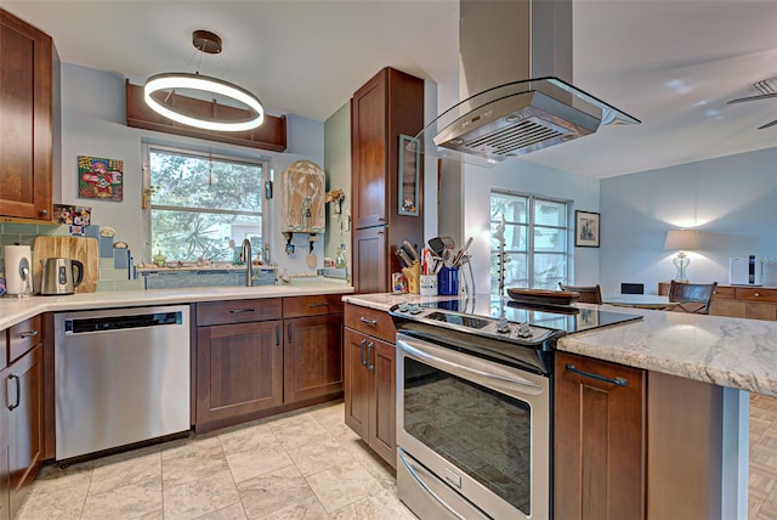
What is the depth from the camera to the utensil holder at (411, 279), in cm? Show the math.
Edge pixels: (410, 265), (418, 294)
Actual size parallel to the image plane ≈ 20.2 cm
Apparent size = √((418 - 410)² + (294 - 265)²) = 30 px
Focal length ≈ 360 px
Distance from the camera = focal length · actual size / apparent size = 360 · 20.2 / 30 = 242.4 cm
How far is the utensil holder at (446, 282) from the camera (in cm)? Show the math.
Edge pixels: (448, 267), (448, 296)
Actual size parallel to the image plane ≈ 18.5 cm
Apparent size = 296 - 267 = 29 px
Distance from the camera = focal length · actual size / apparent size = 360 · 18.5 / 29 = 229.7 cm
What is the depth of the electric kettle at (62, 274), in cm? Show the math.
Edge pixels: (41, 276), (84, 275)
Actual size parallel to the image plane ≈ 27.1 cm
Apparent size = √((84 - 41)² + (276 - 275)²) = 43 px
Distance from the camera = focal length · actual size / apparent size = 360 · 27.1 / 43 = 226.9 cm
